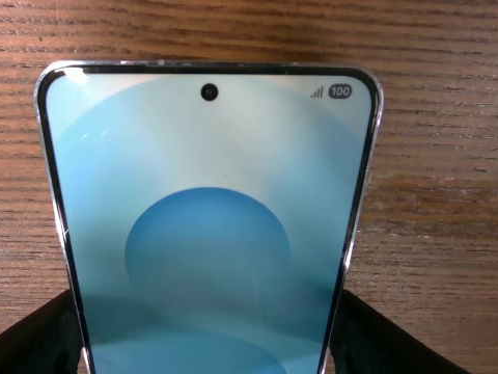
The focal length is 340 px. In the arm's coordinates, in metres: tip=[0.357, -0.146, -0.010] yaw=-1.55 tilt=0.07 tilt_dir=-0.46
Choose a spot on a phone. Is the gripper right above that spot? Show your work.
Phone: pixel (206, 155)
Going straight down, the gripper lands at: (207, 307)
Offset right in the image: about 0.000 m
Offset up in the image: about 0.047 m
Image right, in the arm's axes = (cos(yaw), sin(yaw)) = (cos(-1.55), sin(-1.55)) = (0.021, -1.000)
Image up, in the arm's axes = (-sin(yaw), cos(yaw)) = (1.000, 0.021)
Move = offset right * image right + offset up * image up = 0.000 * (0.021, -1.000) + 0.047 * (1.000, 0.021) = (0.047, 0.001) m
Goal = tip + move = (0.357, -0.146) + (0.047, 0.001) = (0.404, -0.145) m
Length of the move = sqrt(0.047^2 + 0.001^2) = 0.047 m
Lined up (within 0.02 m)? 0.047 >= 0.02, so no
